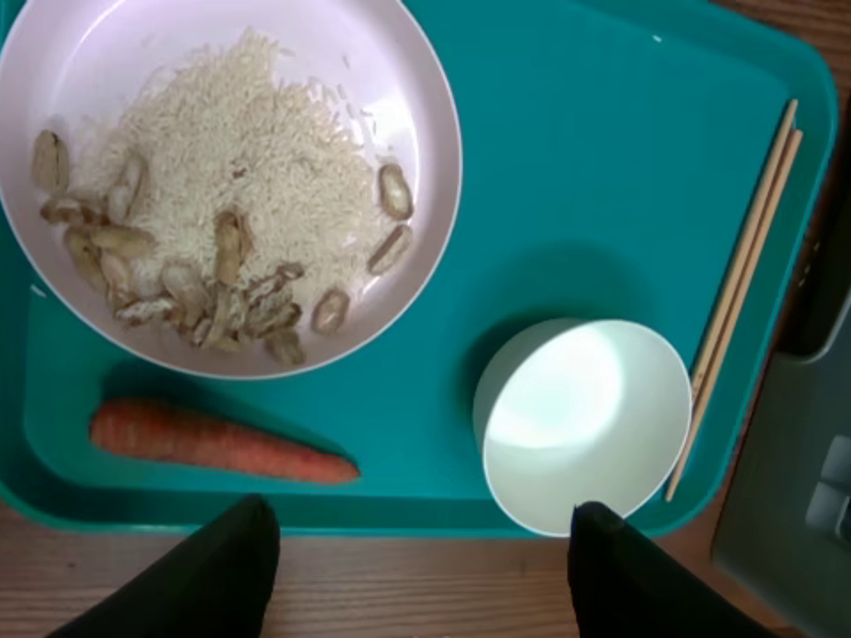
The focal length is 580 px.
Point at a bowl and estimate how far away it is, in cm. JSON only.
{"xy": [584, 392], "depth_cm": 33.4}
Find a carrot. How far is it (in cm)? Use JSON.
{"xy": [142, 427], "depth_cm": 24.6}
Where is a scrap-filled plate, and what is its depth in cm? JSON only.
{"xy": [94, 52], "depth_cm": 22.4}
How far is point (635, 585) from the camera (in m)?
0.068
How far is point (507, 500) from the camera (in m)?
0.293
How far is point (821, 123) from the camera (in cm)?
32.6
